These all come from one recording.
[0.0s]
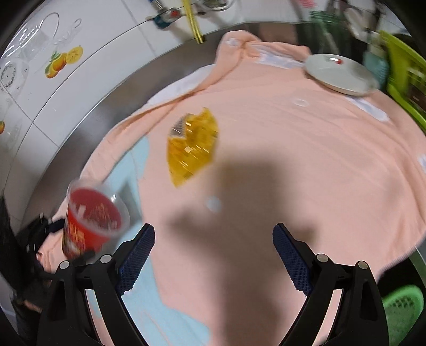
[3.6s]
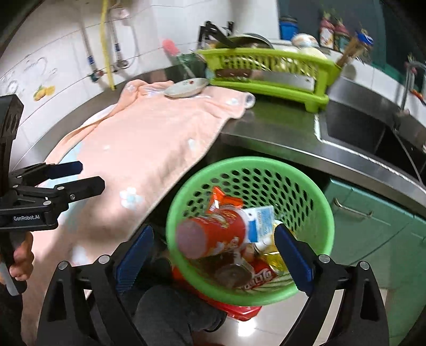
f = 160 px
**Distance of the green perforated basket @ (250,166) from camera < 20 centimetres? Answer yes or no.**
no

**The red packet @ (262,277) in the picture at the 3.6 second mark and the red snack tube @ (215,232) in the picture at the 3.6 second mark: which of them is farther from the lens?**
the red packet

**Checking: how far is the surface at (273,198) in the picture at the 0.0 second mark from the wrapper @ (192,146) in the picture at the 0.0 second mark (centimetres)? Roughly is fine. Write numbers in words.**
twelve centimetres

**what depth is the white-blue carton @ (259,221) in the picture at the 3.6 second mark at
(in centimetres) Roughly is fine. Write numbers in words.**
twenty-nine centimetres

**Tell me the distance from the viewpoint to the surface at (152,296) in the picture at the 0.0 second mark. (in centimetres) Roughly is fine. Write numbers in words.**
sixteen centimetres

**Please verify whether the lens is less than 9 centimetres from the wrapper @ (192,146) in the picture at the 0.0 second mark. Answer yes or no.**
no

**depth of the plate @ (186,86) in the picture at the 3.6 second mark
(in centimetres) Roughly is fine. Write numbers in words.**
sixty-one centimetres

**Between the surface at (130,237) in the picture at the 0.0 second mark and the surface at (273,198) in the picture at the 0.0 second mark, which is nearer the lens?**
the surface at (273,198) in the picture at the 0.0 second mark

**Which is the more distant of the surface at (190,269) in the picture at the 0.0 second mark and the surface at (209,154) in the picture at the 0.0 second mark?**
the surface at (209,154) in the picture at the 0.0 second mark

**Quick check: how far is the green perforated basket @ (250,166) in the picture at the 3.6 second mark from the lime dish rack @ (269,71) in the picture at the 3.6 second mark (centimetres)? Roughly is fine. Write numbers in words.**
twenty-nine centimetres

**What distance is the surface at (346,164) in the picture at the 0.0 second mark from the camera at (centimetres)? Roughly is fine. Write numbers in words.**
sixteen centimetres

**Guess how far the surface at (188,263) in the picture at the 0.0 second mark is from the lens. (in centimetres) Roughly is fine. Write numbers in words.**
seventeen centimetres

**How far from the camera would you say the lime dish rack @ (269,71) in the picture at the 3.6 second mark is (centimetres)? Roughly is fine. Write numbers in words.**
thirty-six centimetres

